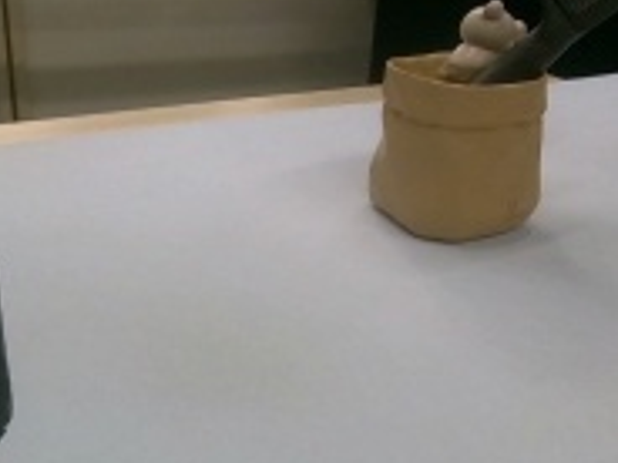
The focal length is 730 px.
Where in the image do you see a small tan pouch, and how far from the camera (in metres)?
(458, 159), 0.336 metres

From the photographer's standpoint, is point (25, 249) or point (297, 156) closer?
point (25, 249)

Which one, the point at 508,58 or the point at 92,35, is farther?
the point at 92,35

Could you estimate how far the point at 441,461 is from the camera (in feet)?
0.732

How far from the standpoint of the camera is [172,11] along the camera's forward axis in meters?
1.554

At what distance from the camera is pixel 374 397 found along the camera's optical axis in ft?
0.810

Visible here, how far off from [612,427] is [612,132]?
347mm

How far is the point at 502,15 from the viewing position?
0.361 metres

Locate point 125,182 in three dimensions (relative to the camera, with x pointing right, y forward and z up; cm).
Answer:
(-9.9, 38.8, 2.6)

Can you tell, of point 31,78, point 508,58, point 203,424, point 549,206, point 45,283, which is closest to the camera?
point 203,424

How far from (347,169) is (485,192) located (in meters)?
0.106

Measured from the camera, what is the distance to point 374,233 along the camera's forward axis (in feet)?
1.176

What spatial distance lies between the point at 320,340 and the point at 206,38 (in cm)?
144.3

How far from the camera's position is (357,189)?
0.405 metres

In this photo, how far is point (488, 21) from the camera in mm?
362

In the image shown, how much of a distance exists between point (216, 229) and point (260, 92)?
1.435 meters

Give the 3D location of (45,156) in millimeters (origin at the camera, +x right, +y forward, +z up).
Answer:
(-152, 412, 43)

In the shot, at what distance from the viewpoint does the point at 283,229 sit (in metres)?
0.355
